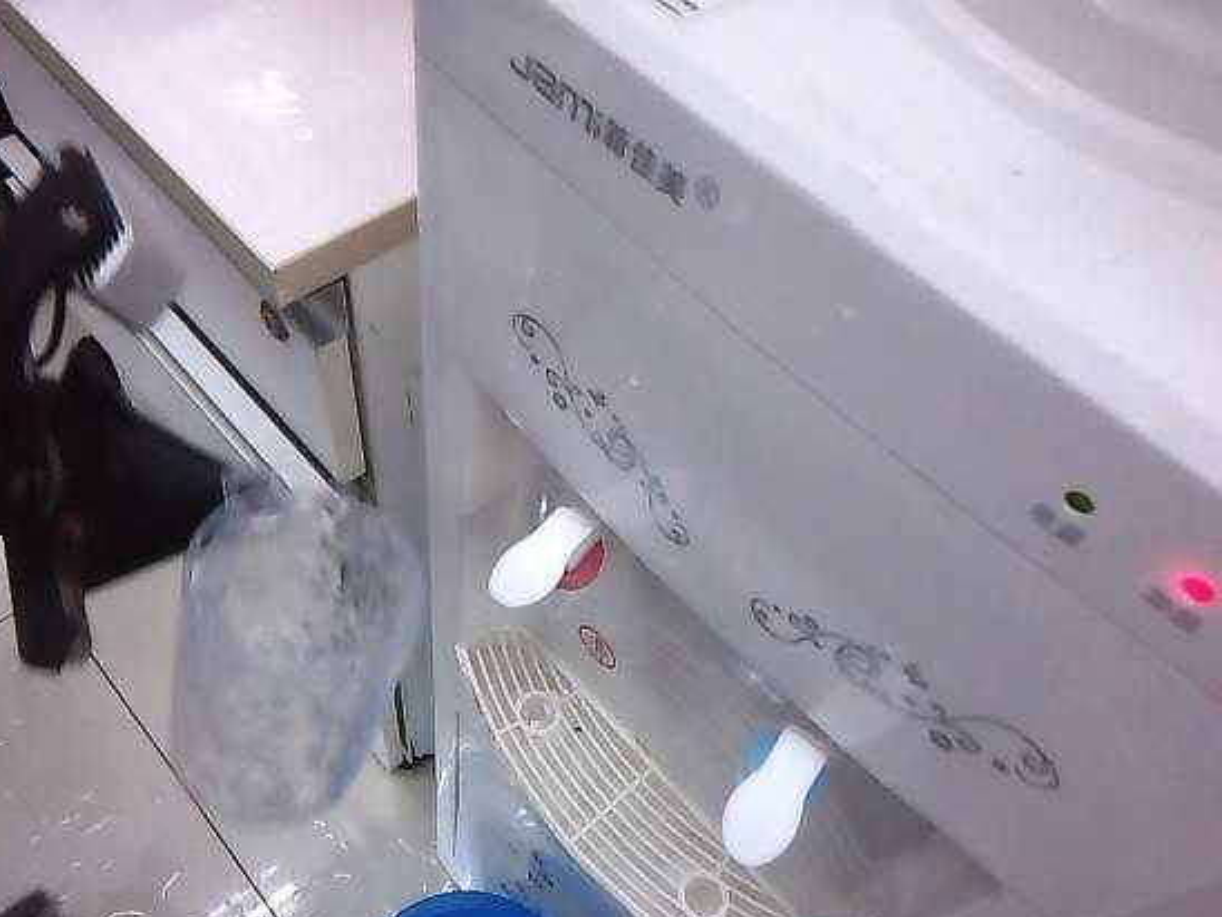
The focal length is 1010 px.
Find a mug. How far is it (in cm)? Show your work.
Pixel: (293, 648)
Endpoints: (176, 630), (395, 683)
Apparent span = √((395 - 176)² + (683 - 630)²) = 225 px
Physical span ≈ 7.2 cm
Depth = focal length · physical span / apparent span = 1010 · 7.2 / 225 = 32.3 cm
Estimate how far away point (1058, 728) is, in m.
0.221
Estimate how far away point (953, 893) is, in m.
0.304
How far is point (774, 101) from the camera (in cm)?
20.4
